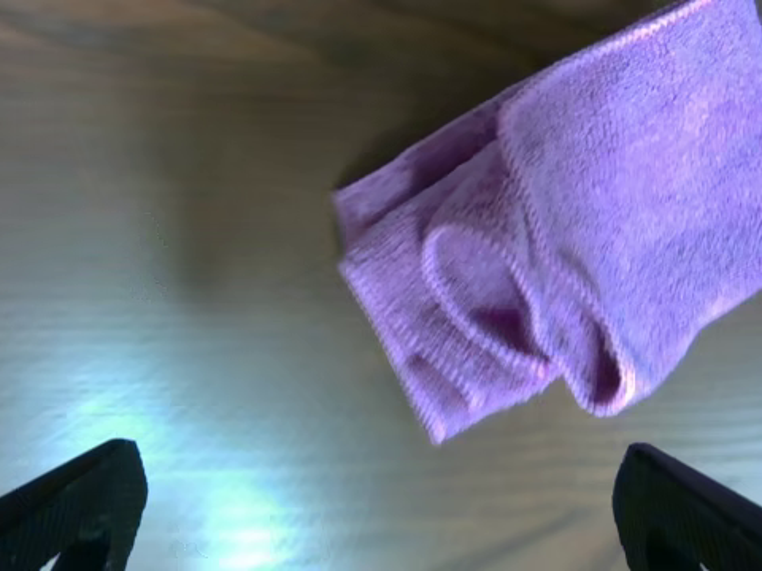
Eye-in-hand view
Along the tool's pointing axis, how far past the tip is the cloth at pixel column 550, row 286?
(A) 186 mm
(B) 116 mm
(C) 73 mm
C
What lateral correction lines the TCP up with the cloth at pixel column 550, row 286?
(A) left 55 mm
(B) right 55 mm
B
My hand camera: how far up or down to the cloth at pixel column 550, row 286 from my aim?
up 2 mm
